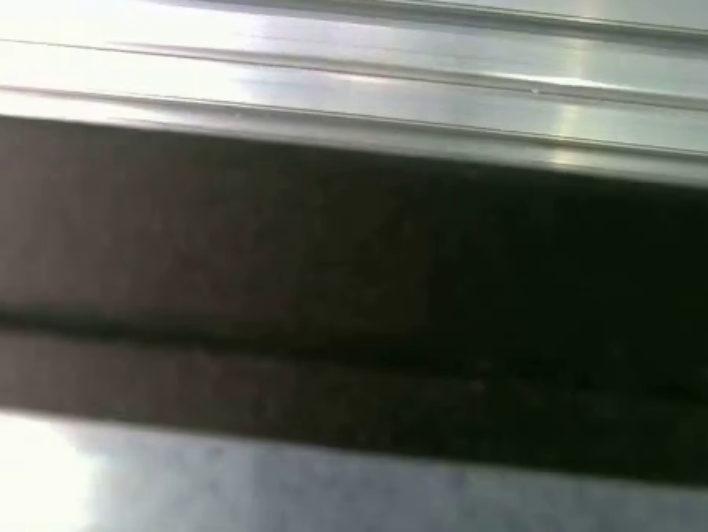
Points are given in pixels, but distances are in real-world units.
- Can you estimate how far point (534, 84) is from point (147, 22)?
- A straight line from point (147, 22) to point (534, 84) would be 0.125 m long.
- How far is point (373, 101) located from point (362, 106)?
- The estimated distance from point (362, 106) to point (373, 101) is 0.004 m.
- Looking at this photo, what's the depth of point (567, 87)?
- The depth at point (567, 87) is 0.204 m.
